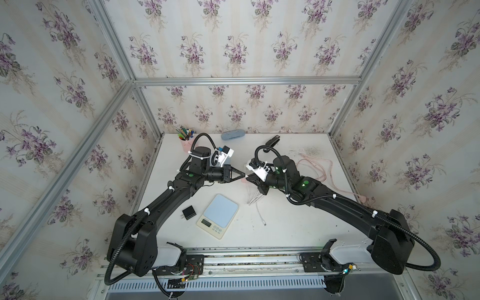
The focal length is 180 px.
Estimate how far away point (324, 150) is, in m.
1.147
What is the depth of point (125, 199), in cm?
91.3
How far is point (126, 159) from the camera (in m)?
0.925
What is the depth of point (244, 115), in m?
1.161
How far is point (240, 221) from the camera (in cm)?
85.8
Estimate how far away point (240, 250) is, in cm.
80.0
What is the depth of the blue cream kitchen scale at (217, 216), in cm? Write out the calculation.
True span ≈ 17.8 cm
Opposite edges: (207, 233), (227, 198)
Apparent span = √((227 - 207)² + (233 - 198)²) = 40 px
Depth = focal length × true span / apparent span = 180 × 17.8 / 40 = 80.1 cm
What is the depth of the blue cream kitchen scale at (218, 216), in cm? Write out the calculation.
True span ≈ 13.6 cm
Opposite edges: (205, 208), (230, 223)
Apparent span = √((230 - 205)² + (223 - 208)²) = 29 px
Depth = focal length × true span / apparent span = 180 × 13.6 / 29 = 84.4 cm
